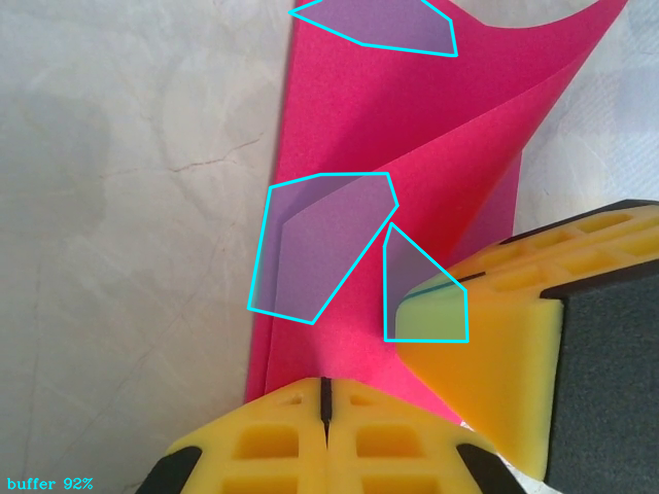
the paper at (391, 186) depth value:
3.8 inches
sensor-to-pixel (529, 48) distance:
5.0 inches
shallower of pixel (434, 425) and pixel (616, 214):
pixel (434, 425)
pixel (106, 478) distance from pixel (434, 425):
2.2 inches
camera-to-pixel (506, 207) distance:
5.2 inches
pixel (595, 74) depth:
6.3 inches
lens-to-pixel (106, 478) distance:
2.7 inches
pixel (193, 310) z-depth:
2.9 inches
